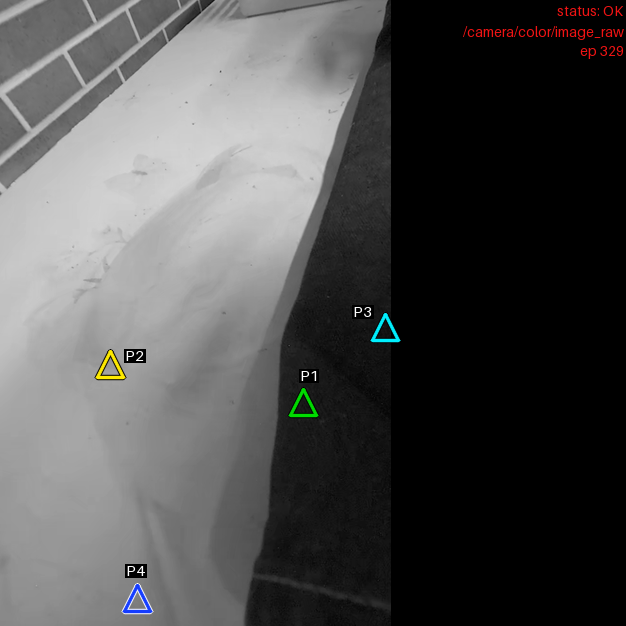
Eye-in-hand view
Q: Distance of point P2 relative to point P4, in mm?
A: 84 millimeters
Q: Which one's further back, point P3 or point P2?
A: point P2
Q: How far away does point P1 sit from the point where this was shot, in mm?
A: 120 millimeters
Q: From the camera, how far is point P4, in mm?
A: 116 millimeters
